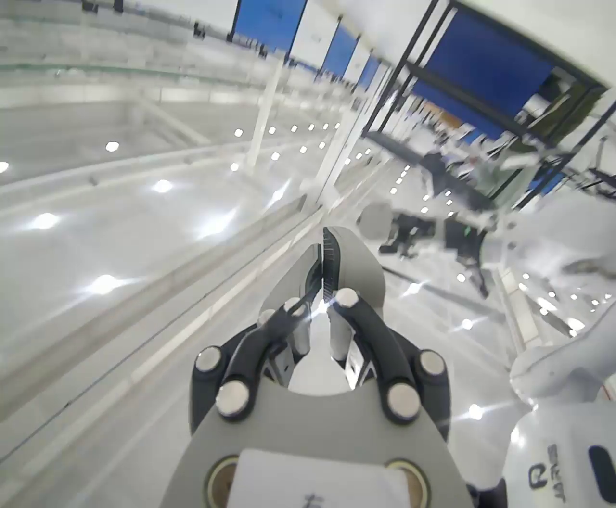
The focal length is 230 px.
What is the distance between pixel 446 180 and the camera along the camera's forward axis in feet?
1.041

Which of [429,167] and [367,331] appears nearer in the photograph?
[367,331]

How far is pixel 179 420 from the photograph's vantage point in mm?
3477

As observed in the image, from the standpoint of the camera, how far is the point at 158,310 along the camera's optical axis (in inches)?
154.86

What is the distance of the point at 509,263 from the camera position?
26.4cm

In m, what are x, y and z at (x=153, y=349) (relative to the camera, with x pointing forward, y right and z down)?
(3.537, -2.668, 1.709)

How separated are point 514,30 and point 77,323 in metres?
5.327

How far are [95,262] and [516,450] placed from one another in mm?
4777

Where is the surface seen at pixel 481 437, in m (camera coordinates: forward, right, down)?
(3.312, 2.514, 2.977)

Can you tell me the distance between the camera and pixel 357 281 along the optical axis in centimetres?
10.1

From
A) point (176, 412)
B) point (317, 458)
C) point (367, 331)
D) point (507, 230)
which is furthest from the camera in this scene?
point (176, 412)

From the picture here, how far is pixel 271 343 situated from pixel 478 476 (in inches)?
192.99

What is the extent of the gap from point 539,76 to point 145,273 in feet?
16.242

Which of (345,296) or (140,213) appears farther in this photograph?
(140,213)

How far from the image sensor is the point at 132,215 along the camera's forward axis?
12.481 feet

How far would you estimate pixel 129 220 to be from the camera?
3.749m

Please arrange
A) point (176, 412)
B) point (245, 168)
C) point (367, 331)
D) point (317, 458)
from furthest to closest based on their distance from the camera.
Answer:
point (245, 168) → point (176, 412) → point (367, 331) → point (317, 458)

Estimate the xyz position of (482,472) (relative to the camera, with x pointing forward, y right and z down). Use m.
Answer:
(2.978, 2.342, 3.259)

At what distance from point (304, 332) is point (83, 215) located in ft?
16.404

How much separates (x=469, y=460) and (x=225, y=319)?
14.957 feet

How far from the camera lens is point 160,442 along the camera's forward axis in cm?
326.2

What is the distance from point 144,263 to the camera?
367.4 cm

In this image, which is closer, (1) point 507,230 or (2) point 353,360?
(2) point 353,360
